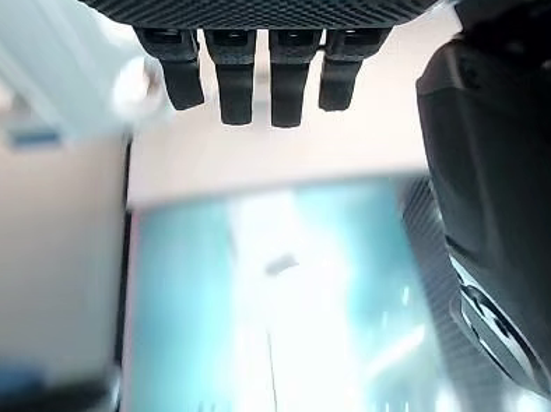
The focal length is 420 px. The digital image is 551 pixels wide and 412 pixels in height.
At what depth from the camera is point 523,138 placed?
54mm

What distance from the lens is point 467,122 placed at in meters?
0.061

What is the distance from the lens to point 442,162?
7.2 centimetres

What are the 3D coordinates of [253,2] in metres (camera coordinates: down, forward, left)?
(-0.034, 0.066, 0.004)

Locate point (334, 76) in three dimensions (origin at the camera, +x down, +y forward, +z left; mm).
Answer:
(-50, 157, -23)

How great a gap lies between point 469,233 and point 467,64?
0.101 feet

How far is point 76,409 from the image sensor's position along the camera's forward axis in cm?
42.9

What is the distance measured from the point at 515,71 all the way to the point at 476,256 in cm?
3.7

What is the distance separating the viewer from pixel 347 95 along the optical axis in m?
0.176

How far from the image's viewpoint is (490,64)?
53 mm

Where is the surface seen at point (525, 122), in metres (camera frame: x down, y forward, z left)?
(-0.011, 0.053, -0.032)

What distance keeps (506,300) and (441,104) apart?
38 mm

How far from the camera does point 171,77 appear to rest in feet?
0.458

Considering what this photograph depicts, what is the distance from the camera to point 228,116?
0.569ft

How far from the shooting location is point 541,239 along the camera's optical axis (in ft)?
0.197
